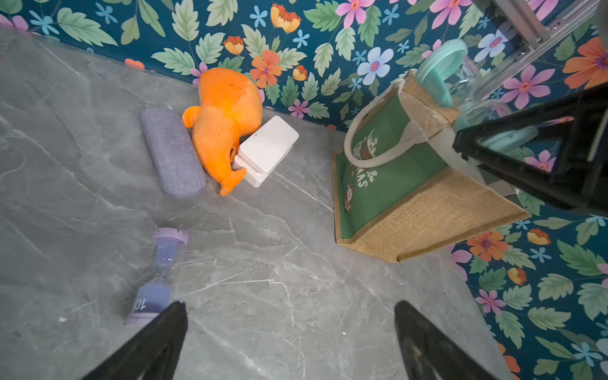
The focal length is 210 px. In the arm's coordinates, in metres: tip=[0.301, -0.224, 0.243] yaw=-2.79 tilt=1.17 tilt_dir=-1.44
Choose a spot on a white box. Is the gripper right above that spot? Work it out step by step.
White box: at (268, 144)
Going straight down, the gripper lands at: (205, 344)
Gap right in the image ~ 0.032 m
Gap up in the image ~ 0.285 m
Image right, in the arm's axes = (cos(yaw), sin(yaw)) = (cos(-2.79), sin(-2.79)) = (-0.939, -0.344)
Image up, in the arm's axes = (-sin(yaw), cos(yaw)) = (0.344, -0.939)
Move = gap right * image right + gap up * image up = 0.032 * (-0.939, -0.344) + 0.285 * (0.344, -0.939) = (0.068, -0.279) m
Goal = tip + move = (0.301, -0.224) + (0.068, -0.279) = (0.369, -0.503) m
Length of the move = sqrt(0.068**2 + (-0.279)**2) = 0.287 m
Lined up (within 0.02 m)? 0.287 >= 0.02, so no
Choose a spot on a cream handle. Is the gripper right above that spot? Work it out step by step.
Cream handle: at (395, 152)
Going straight down, the gripper lands at: (205, 344)
Gap right in the image ~ 0.195 m
Gap up in the image ~ 0.223 m
Image right, in the arm's axes = (cos(yaw), sin(yaw)) = (cos(-2.79), sin(-2.79)) = (-0.939, -0.344)
Image up, in the arm's axes = (-sin(yaw), cos(yaw)) = (0.344, -0.939)
Move = gap right * image right + gap up * image up = 0.195 * (-0.939, -0.344) + 0.223 * (0.344, -0.939) = (-0.106, -0.276) m
Goal = tip + move = (0.301, -0.224) + (-0.106, -0.276) = (0.195, -0.500) m
Length of the move = sqrt((-0.106)**2 + (-0.276)**2) = 0.296 m
Lined up (within 0.02 m)? 0.296 >= 0.02, so no
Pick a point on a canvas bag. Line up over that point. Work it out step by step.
Canvas bag: at (427, 210)
Going straight down, the gripper lands at: (205, 344)
Gap right in the image ~ 0.261 m
Gap up in the image ~ 0.157 m
Image right, in the arm's axes = (cos(yaw), sin(yaw)) = (cos(-2.79), sin(-2.79)) = (-0.939, -0.344)
Image up, in the arm's axes = (-sin(yaw), cos(yaw)) = (0.344, -0.939)
Move = gap right * image right + gap up * image up = 0.261 * (-0.939, -0.344) + 0.157 * (0.344, -0.939) = (-0.191, -0.237) m
Goal = tip + move = (0.301, -0.224) + (-0.191, -0.237) = (0.110, -0.461) m
Length of the move = sqrt((-0.191)**2 + (-0.237)**2) = 0.304 m
Lined up already (within 0.02 m)? 0.304 >= 0.02, so no
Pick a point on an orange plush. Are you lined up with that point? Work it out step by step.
Orange plush: at (227, 114)
Going straight down, the gripper lands at: (205, 344)
Gap right in the image ~ -0.049 m (as if seen from straight overhead; perspective puts the point's pixel right of the landing spot)
Gap up in the image ~ 0.296 m
Image right, in the arm's axes = (cos(yaw), sin(yaw)) = (cos(-2.79), sin(-2.79)) = (-0.939, -0.344)
Image up, in the arm's axes = (-sin(yaw), cos(yaw)) = (0.344, -0.939)
Move = gap right * image right + gap up * image up = -0.049 * (-0.939, -0.344) + 0.296 * (0.344, -0.939) = (0.148, -0.261) m
Goal = tip + move = (0.301, -0.224) + (0.148, -0.261) = (0.449, -0.485) m
Length of the move = sqrt(0.148**2 + (-0.261)**2) = 0.300 m
Lined up (within 0.02 m)? 0.300 >= 0.02, so no
